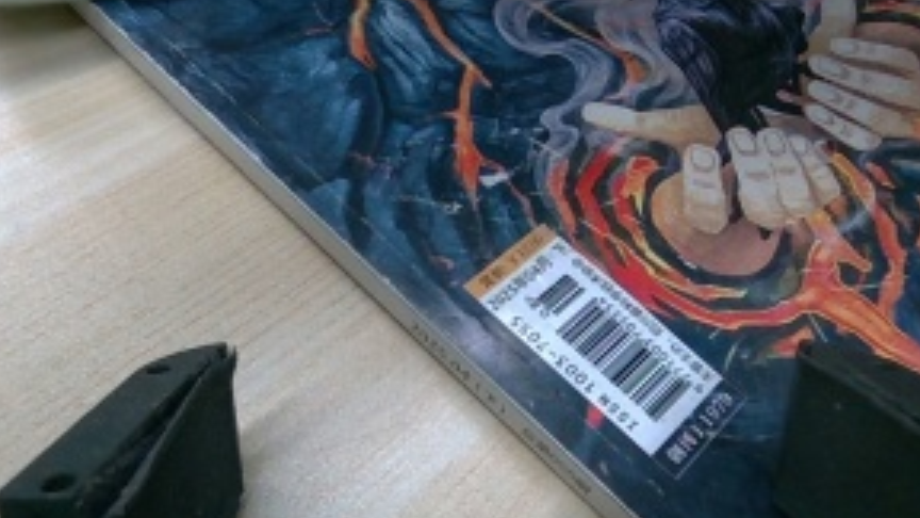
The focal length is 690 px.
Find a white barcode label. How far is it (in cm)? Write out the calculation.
Position in the image: (554, 298)
Edge pixels: (506, 253), (688, 418)
Apparent span = √((688 - 506)² + (418 - 253)²) = 246 px
Physical span ≈ 4.0 cm
Depth = focal length × physical span / apparent span = 690 × 4.0 / 246 = 11.2 cm
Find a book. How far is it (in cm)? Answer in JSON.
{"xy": [662, 164], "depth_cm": 13.2}
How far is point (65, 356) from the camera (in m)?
0.110
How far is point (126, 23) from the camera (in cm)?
14.1
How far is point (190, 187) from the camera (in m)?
0.131
